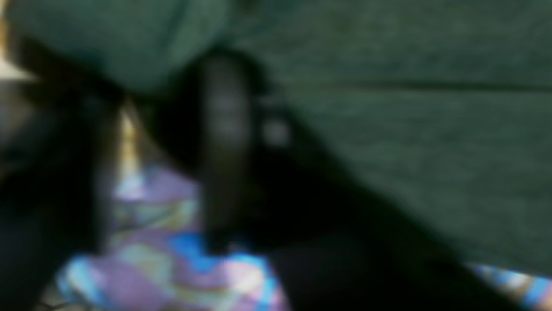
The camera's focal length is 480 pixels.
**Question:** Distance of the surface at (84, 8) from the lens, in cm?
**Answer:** Roughly 9.7 centimetres from the viewpoint.

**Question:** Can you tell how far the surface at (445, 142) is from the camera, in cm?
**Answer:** That's 14.1 centimetres.

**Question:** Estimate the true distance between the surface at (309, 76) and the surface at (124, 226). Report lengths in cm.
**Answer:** About 6.1 centimetres, straight-line.

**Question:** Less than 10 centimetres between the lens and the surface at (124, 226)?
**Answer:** No

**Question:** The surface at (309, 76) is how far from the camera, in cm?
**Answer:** Close to 12.3 centimetres.

